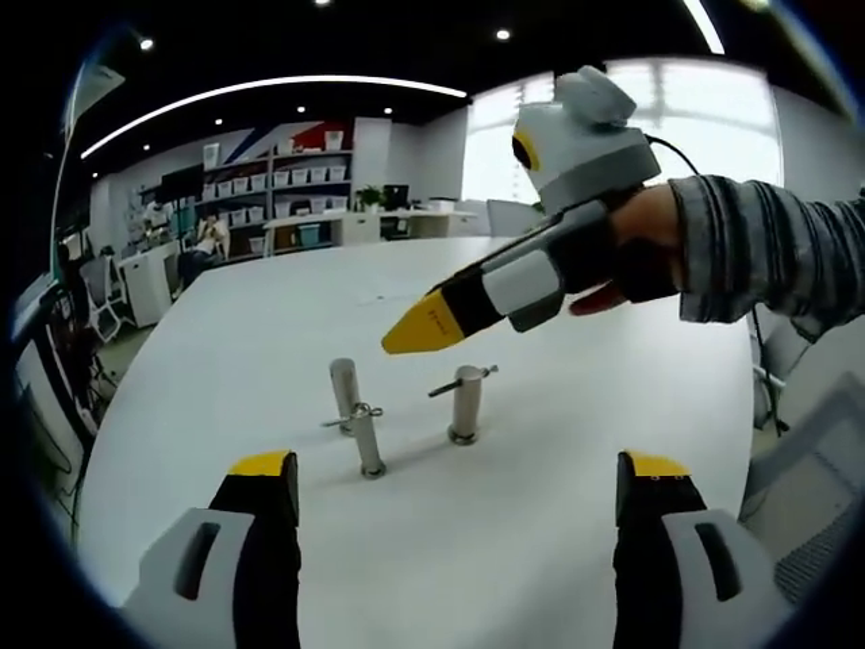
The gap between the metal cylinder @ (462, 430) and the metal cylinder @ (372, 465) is 2.4 inches.
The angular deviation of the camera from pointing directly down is 65°.
